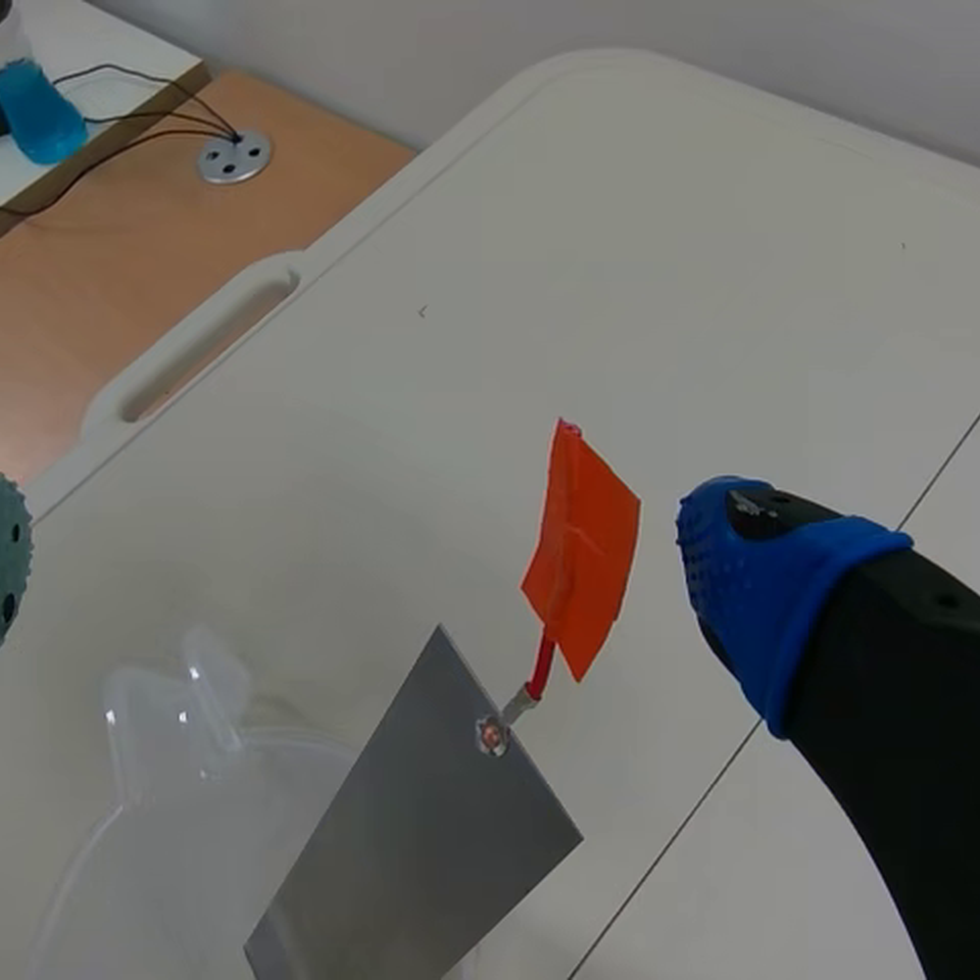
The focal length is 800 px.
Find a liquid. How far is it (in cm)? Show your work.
Position in the image: (45, 123)
Edge pixels: (12, 124), (63, 98)
Size in pixels = sqrt((63 - 12)^2 + (124 - 98)^2) = 57 px
Actual size: about 5.6 cm
Distance from the camera = focal length * actual size / size in pixels = 800 * 5.6 / 57 = 78.6 cm
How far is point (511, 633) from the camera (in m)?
0.281
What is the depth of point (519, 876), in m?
0.135
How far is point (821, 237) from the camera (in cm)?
34.5
